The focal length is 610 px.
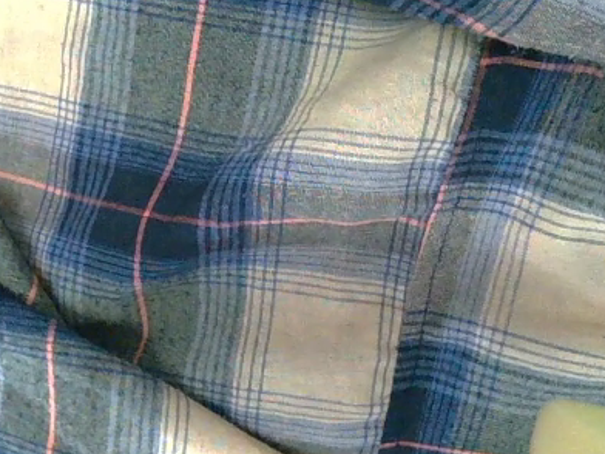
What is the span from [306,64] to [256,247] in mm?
66

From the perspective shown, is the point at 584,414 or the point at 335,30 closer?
the point at 584,414

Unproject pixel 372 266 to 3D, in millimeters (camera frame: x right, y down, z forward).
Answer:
(24, 13, 213)

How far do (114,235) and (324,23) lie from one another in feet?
0.346

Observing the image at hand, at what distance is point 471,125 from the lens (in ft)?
0.657

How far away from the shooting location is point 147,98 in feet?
0.692

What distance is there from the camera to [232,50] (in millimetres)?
206

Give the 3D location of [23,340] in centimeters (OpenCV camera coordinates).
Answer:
(-10.3, 4.2, 21.5)

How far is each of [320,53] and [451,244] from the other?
7.7cm

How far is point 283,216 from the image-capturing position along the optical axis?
21.3 cm

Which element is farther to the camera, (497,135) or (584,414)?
(497,135)

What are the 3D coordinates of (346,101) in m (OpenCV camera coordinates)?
(0.014, -0.042, 0.203)

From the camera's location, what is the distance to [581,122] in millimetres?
196

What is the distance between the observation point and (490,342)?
0.213 m

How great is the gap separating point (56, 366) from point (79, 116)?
0.092m

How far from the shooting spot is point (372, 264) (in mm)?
213

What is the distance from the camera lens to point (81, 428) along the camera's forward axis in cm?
22.8

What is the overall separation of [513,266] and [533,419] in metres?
0.053

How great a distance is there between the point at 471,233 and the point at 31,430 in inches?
7.16

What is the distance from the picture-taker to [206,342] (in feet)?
0.732

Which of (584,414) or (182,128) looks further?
(182,128)
